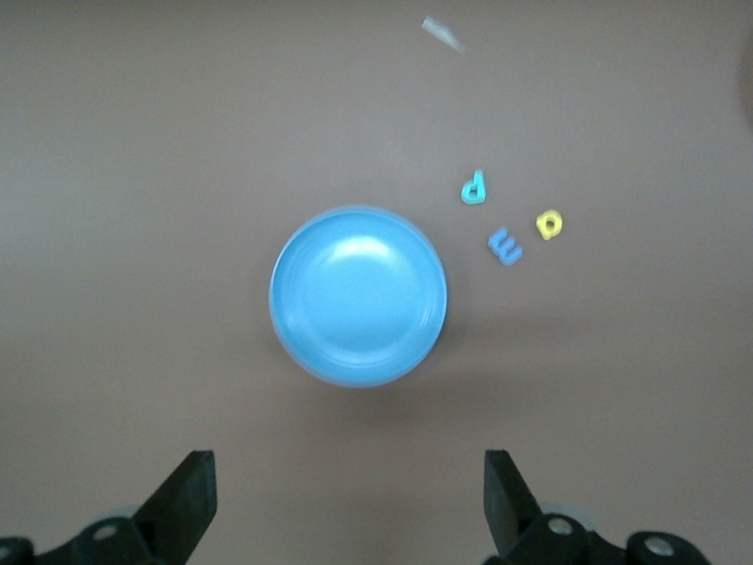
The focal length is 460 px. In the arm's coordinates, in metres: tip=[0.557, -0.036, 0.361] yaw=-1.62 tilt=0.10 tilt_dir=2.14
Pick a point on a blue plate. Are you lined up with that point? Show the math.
Blue plate: at (359, 285)
Where the gripper would land: (397, 296)
Gap right in the picture: about -0.043 m
Gap up in the picture: about 0.013 m
Picture right, in the arm's axes = (cos(yaw), sin(yaw)) = (cos(-1.62), sin(-1.62)) = (-0.049, -0.999)
Picture up, in the arm's axes = (-sin(yaw), cos(yaw)) = (0.999, -0.049)
Move = gap right * picture right + gap up * picture up = -0.043 * (-0.049, -0.999) + 0.013 * (0.999, -0.049) = (0.015, 0.042) m
Target = tip + move = (0.557, -0.036) + (0.015, 0.042) = (0.572, 0.006) m
Distance to move = sqrt(0.015^2 + 0.042^2) = 0.045 m
Lined up (within 0.02 m)? 0.045 >= 0.02, so no
